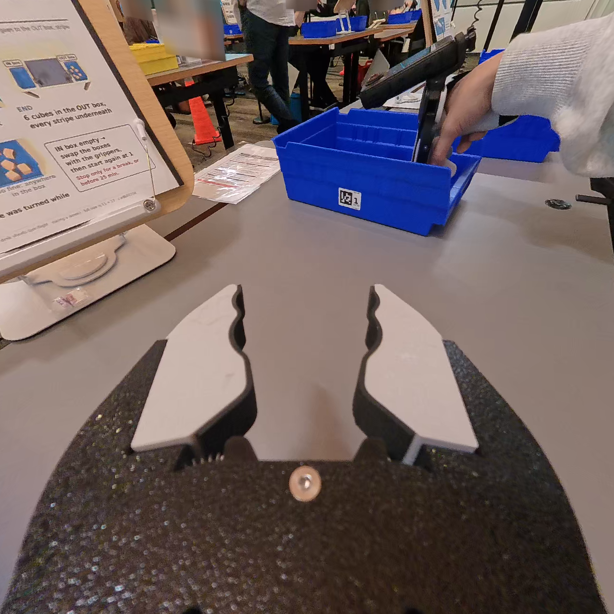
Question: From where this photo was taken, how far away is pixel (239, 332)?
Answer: Roughly 101 mm.

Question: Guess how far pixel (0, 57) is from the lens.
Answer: Roughly 225 mm.

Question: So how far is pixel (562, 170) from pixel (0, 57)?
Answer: Roughly 826 mm.

